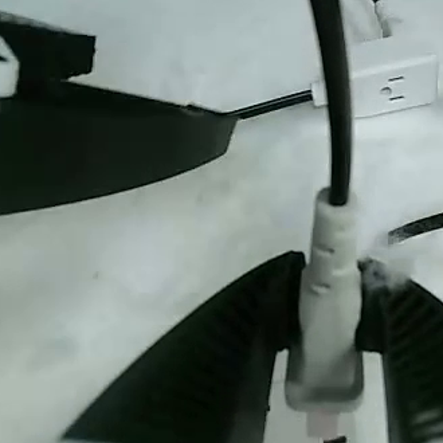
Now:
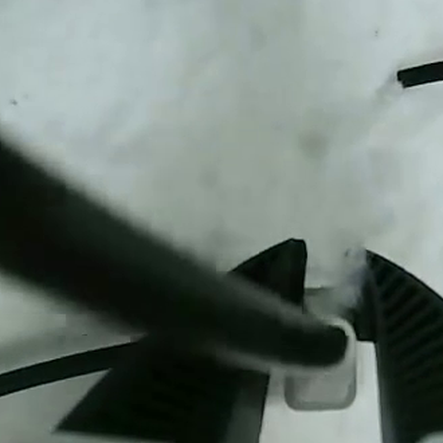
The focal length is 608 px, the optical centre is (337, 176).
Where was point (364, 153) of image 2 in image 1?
hidden
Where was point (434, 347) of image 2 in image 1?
on the gripper
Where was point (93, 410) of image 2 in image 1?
on the gripper
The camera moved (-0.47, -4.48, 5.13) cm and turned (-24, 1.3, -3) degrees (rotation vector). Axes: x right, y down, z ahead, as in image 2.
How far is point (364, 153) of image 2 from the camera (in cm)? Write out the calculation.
In image 1: hidden, so can't triangulate
Estimated depth ≈ 17.2 cm
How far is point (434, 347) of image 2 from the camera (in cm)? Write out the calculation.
In image 1: it moves with the camera, so can't triangulate
Estimated depth ≈ 10.3 cm
